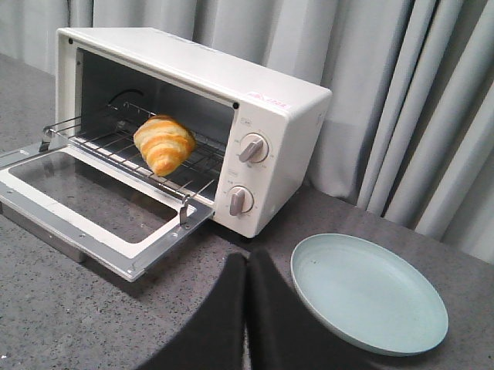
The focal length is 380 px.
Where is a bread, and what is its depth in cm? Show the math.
Position in the image: (164, 142)
Opposite edges: (145, 160), (181, 125)
Size in pixels = sqrt((181 - 145)^2 + (160 - 125)^2) = 50 px
True size ≈ 7.2 cm
Distance from the camera = focal length * true size / size in pixels = 380 * 7.2 / 50 = 54.7 cm
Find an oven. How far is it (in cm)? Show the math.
Position in the image: (81, 188)
Opposite edges: (54, 124), (283, 204)
Size in pixels = sqrt((283 - 54)^2 + (204 - 124)^2) = 243 px
True size ≈ 37.2 cm
Distance from the camera = focal length * true size / size in pixels = 380 * 37.2 / 243 = 58.2 cm
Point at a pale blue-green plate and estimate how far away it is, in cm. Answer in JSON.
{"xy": [363, 290], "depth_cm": 50.3}
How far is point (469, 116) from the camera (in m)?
0.618
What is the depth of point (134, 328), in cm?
37.5
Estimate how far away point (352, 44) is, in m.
0.657
